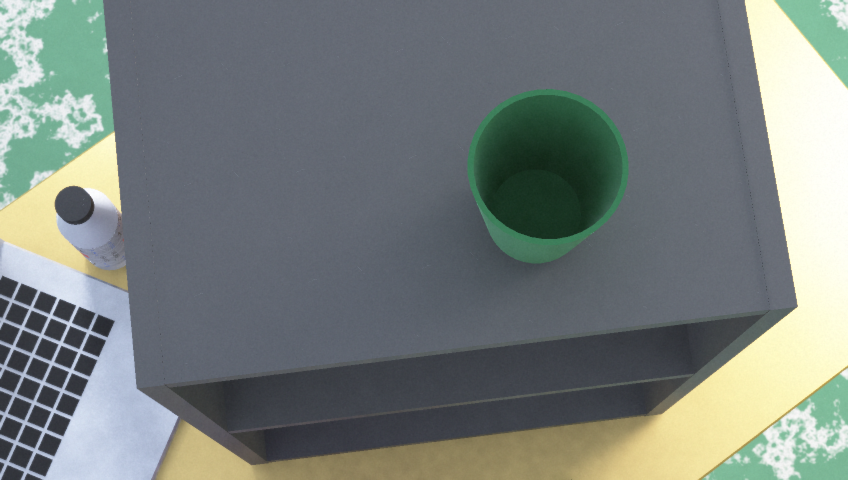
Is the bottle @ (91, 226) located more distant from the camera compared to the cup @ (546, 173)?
Yes.
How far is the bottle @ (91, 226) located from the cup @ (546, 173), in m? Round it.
0.6
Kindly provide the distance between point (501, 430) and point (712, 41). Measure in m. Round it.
0.6
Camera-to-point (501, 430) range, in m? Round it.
1.4
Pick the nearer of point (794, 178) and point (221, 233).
point (221, 233)
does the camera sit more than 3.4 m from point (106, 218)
No.
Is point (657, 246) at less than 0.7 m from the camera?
No.
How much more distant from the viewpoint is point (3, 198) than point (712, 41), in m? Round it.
1.5
